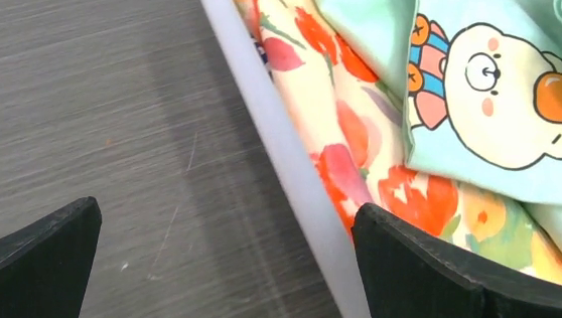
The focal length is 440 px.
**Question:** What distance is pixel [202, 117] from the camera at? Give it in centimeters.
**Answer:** 28.5 cm.

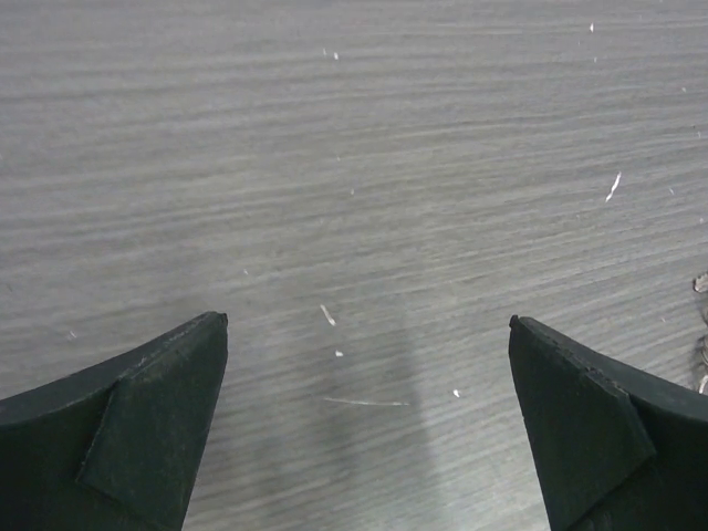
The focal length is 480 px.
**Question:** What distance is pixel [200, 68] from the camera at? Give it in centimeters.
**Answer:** 24.5 cm.

